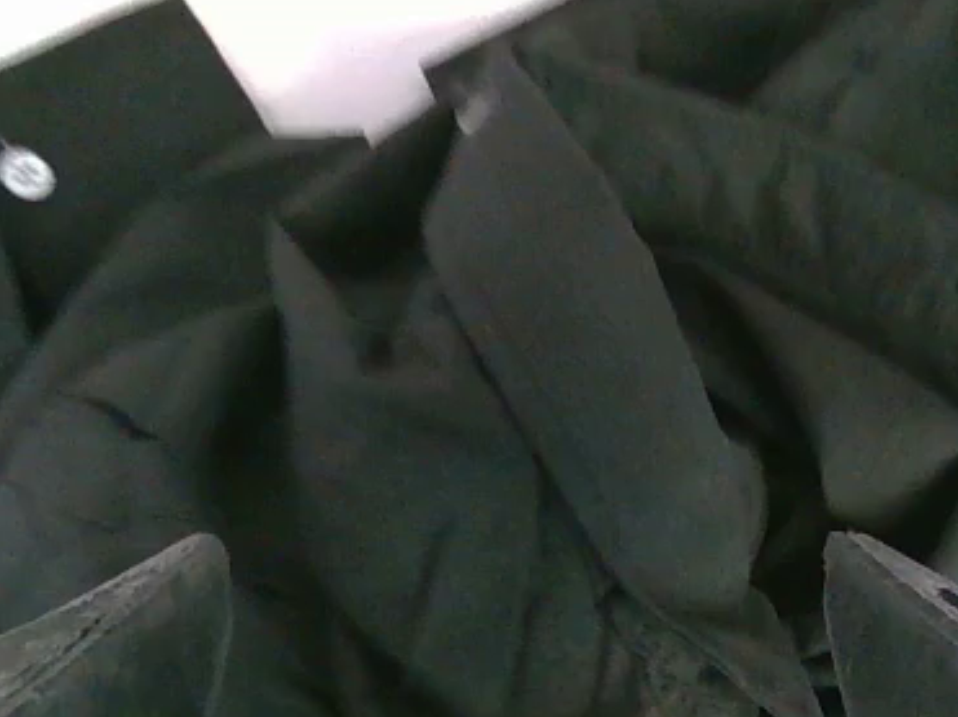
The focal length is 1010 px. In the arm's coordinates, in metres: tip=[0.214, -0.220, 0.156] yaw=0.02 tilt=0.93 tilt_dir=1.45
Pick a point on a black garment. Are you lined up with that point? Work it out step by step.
Black garment: pixel (522, 388)
Going straight down, the gripper lands at: (501, 554)
Gap right in the picture: about 0.005 m
Gap up in the picture: about 0.029 m
Picture right, in the arm's axes = (cos(yaw), sin(yaw)) = (cos(0.02), sin(0.02)) = (1.000, 0.020)
Picture up, in the arm's axes = (-sin(yaw), cos(yaw)) = (-0.020, 1.000)
Move = gap right * picture right + gap up * picture up = 0.005 * (1.000, 0.020) + 0.029 * (-0.020, 1.000) = (0.004, 0.029) m
New position = tip + move = (0.214, -0.220) + (0.004, 0.029) = (0.218, -0.191) m
Distance to move = sqrt(0.004^2 + 0.029^2) = 0.029 m
Lined up (within 0.02 m)? 0.029 >= 0.02, so no
